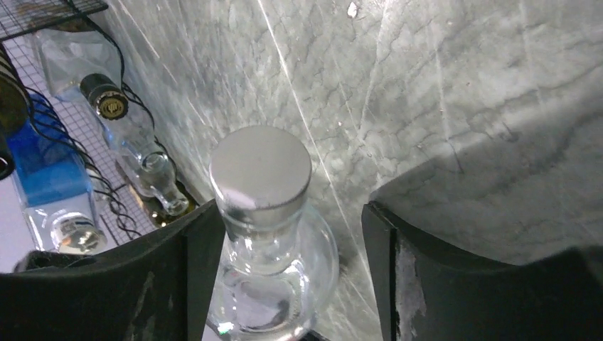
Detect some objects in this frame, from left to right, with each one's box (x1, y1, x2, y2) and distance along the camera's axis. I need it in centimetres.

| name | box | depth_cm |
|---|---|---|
| dark glass bottle | [0, 44, 31, 180] | 29.4 |
| blue liquid bottle | [7, 94, 107, 254] | 30.5 |
| clear glass bottle | [80, 74, 189, 216] | 36.1 |
| clear glass bottle | [208, 126, 338, 340] | 11.4 |

